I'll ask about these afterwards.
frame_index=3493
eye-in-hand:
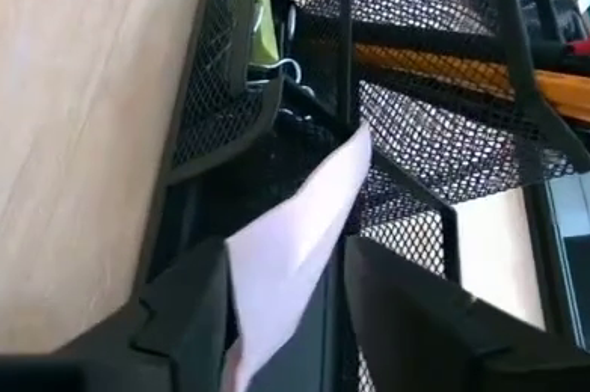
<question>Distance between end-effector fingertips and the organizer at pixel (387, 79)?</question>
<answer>10 cm</answer>
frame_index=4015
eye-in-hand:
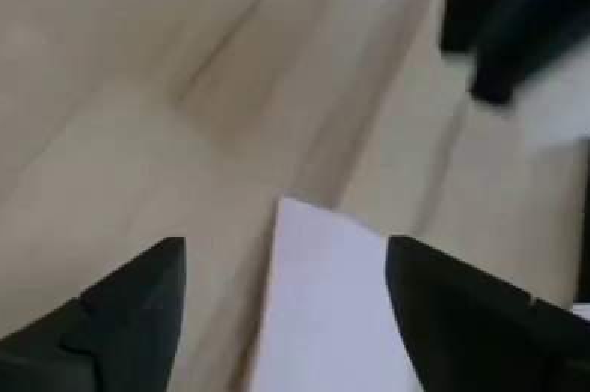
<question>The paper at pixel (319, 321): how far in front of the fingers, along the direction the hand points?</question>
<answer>5 cm</answer>
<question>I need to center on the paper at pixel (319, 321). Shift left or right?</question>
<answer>right</answer>
